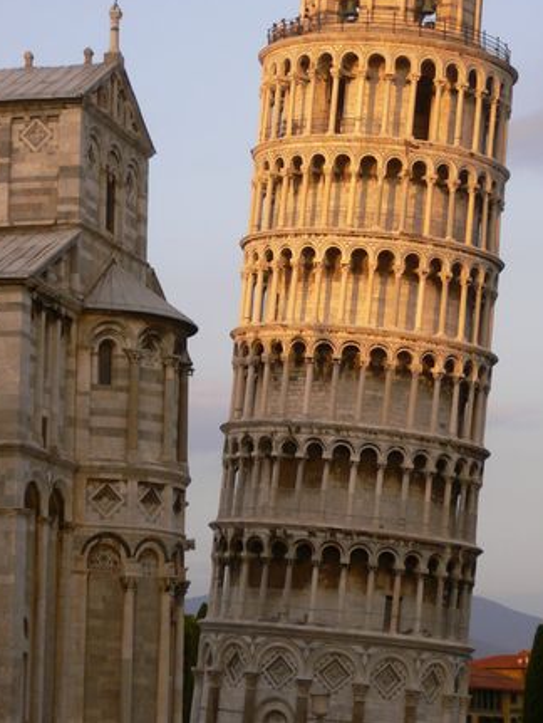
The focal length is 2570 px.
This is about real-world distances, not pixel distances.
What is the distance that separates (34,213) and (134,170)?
5.26m

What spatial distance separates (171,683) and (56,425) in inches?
298

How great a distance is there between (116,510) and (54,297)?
577 cm

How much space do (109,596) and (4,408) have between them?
637cm

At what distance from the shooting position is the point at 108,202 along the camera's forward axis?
7047 centimetres

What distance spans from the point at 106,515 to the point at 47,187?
889 cm

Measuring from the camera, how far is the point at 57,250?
65.6m

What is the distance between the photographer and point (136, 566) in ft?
217

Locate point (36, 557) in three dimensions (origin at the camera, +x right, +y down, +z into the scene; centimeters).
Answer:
(-581, 484, 6358)

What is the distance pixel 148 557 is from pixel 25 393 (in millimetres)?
6298

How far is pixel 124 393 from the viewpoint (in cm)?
6729

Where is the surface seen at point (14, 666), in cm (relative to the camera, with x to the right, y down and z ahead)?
(-612, 726, 6134)

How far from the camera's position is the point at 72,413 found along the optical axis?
66.4 m

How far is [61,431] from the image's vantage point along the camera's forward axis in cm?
6571

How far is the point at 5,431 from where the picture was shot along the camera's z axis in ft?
205

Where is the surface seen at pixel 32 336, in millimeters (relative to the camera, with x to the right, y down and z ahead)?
(-5912, -623, 63684)

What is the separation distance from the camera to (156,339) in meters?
68.1

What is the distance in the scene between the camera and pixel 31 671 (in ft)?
206
